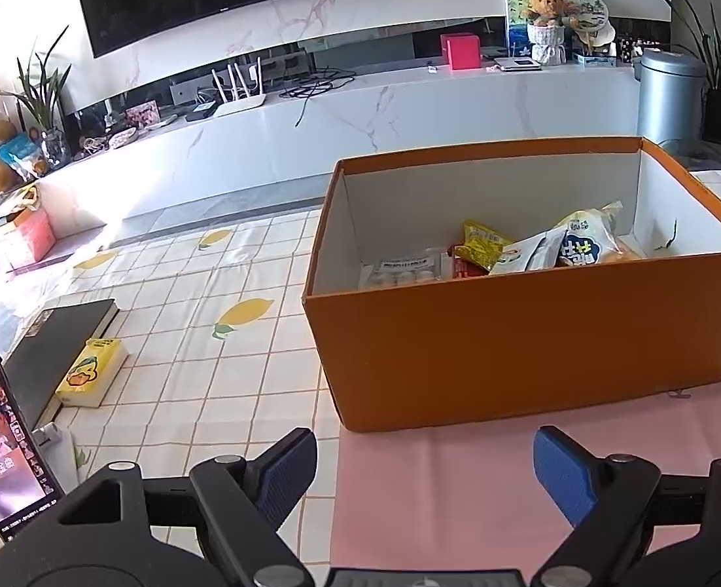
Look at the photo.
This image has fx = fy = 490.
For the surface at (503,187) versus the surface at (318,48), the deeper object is the surface at (318,48).
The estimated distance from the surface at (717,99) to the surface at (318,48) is 1.65 metres.
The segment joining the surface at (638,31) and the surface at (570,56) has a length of 0.36 metres.
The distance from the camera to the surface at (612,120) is 1.59 metres.
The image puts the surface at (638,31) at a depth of 1.57 metres.
